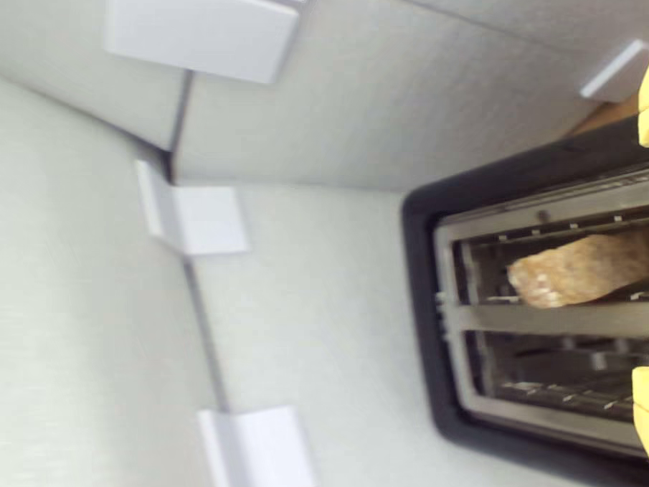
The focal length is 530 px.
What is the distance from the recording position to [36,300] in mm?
351

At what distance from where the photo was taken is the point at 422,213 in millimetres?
481

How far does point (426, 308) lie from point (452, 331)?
0.038 meters

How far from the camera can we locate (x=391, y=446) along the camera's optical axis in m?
0.530

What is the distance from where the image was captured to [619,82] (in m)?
0.558

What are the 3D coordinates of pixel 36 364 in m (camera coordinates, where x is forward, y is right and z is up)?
(0.329, -0.173, -0.073)

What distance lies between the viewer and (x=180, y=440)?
0.403 meters

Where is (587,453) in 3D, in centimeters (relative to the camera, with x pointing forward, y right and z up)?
(35.5, 18.0, -14.4)

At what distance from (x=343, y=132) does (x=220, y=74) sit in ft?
0.500

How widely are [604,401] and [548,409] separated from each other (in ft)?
0.125

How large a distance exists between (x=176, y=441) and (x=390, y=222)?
1.230ft

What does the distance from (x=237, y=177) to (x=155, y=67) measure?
18.0 centimetres

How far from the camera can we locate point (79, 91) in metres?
0.453

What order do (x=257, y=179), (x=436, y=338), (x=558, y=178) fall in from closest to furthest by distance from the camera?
(x=558, y=178) → (x=436, y=338) → (x=257, y=179)

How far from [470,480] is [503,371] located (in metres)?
0.169

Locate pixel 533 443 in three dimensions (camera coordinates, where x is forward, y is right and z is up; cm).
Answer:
(39.5, 15.9, -15.2)

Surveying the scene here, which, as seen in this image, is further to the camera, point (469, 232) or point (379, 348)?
point (379, 348)

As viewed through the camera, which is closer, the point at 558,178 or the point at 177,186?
the point at 558,178

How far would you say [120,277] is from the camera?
0.429 meters

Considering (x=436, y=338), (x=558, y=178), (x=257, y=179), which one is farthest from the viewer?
(x=257, y=179)

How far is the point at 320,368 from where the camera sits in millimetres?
543

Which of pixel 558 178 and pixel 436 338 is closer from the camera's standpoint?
pixel 558 178

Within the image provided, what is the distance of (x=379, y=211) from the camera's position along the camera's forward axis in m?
0.669
